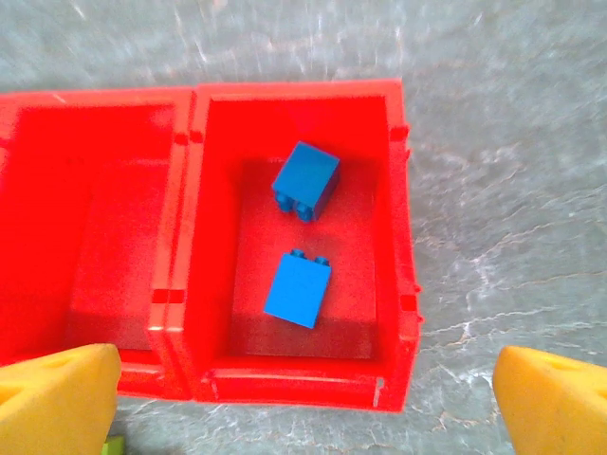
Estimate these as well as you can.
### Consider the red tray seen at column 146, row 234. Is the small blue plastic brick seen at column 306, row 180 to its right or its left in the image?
Right

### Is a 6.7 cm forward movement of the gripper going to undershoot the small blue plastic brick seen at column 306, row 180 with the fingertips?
Yes

